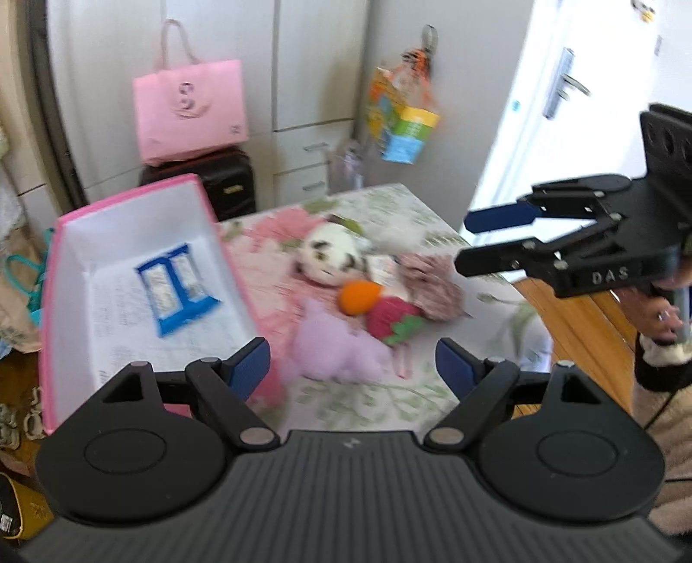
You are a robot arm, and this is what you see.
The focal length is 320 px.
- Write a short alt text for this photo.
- Black grippers reach over a floral cloth holding soft toys and a pink-rimmed white box.
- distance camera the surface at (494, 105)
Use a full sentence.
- The distance between the lens and the surface at (494, 105) is 67.0 cm.
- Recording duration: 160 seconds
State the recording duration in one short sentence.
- The recording duration is 160 seconds.
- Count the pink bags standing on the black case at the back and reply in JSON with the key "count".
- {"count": 1}
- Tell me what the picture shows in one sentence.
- A room is seen from a black gripper, with small plush items and an open box on a floral-covered surface, a second gripper held by a person on the right, and cabinets and a door behind.
